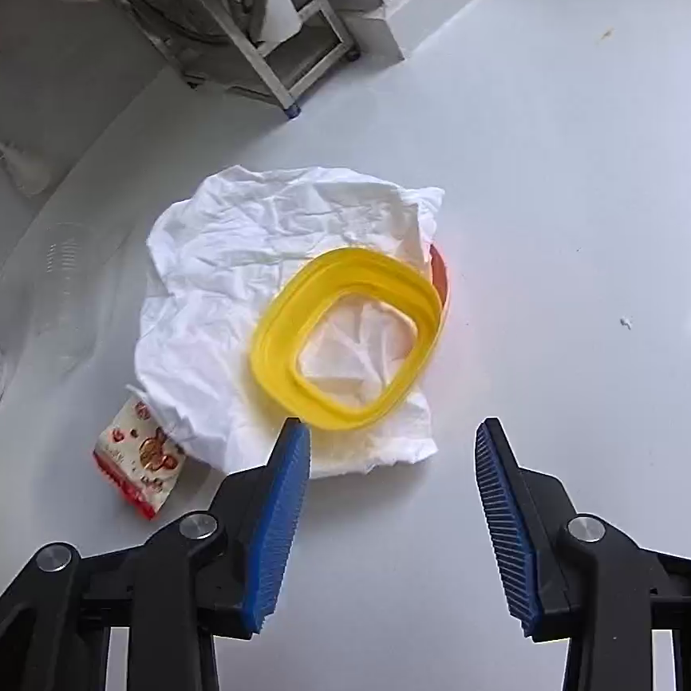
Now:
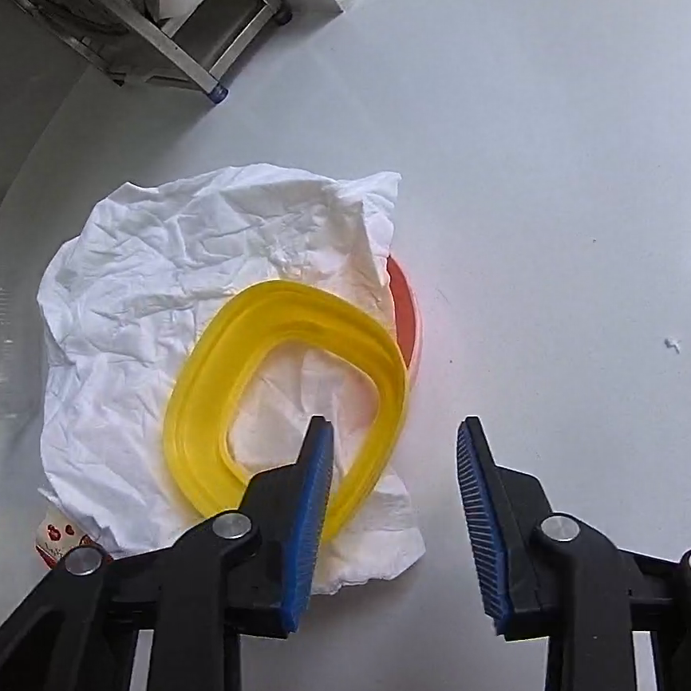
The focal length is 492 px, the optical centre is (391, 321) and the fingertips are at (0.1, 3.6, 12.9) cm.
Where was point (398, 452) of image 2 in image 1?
[425, 378]
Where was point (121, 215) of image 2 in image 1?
[229, 189]
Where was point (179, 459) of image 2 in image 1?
[259, 367]
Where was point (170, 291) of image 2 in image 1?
[263, 249]
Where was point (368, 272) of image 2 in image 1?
[416, 253]
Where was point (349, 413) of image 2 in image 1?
[393, 346]
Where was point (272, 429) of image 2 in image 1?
[333, 355]
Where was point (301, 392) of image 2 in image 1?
[358, 330]
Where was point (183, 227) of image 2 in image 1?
[277, 205]
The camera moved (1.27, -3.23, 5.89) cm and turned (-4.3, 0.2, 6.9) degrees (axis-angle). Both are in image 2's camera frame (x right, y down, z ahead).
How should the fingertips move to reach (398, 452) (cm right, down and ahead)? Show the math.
Match in image 1: (425, 378)
Lens distortion: small
Without the rotation = (425, 378) rotated by (4.3, -0.2, -6.9) degrees = (427, 337)
Parallax in y = 337 − 452 = -115 px
Pixels from centre = 337 − 321 = 16 px
Depth = (focal length × move down − pixels from centre × move ahead) / parallax = (492 × (-3.23) − 16 × 5.89) / (-115) = (-1589.16 − 94.24) / (-115) = -1683.4 / (-115) = 14.6 cm
Right of the camera = (x − centre x) × depth / focal length = (398 − 391) × 14.6 / 492 = 0.2 cm
Down from the camera = (y − centre y) × depth / focal length = (452 − 321) × 14.6 / 492 = 3.9 cm
From the fingertips = (right, down, depth) − fingertips = (0.2, 3.9, 14.6) − (0.1, 3.6, 12.9) = (0.1, 0.3, 1.7) cm
If I closed now, would that point be between the fingertips? no
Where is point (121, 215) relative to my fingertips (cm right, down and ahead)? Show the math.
Match in image 1: (229, 189)
Lens distortion: too large to triangulate
Estimated depth ≈ 16.5 cm
Right of the camera ≈ -10.3 cm
Down from the camera ≈ -4.1 cm
From the fingertips = (right, down, depth) − fingertips = (-10.3, -4.1, 16.5) − (0.1, 3.6, 12.9) = (-10.4, -7.7, 3.6) cm
If I closed now, would that point be between the fingertips? no
